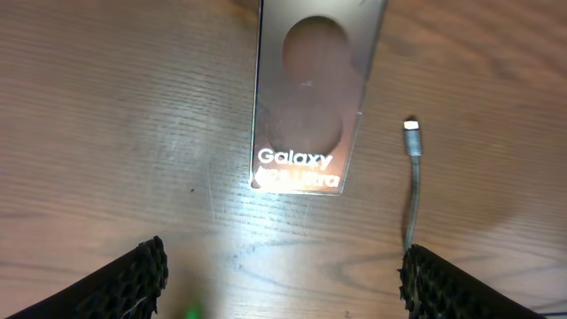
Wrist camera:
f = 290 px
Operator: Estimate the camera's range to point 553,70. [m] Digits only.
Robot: 0.218
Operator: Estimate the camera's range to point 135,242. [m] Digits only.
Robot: 0.262
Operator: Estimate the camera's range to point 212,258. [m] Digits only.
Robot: 0.281
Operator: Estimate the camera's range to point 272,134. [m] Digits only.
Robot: 0.219
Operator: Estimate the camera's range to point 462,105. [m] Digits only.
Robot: 0.225
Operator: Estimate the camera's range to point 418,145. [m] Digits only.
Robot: 0.231
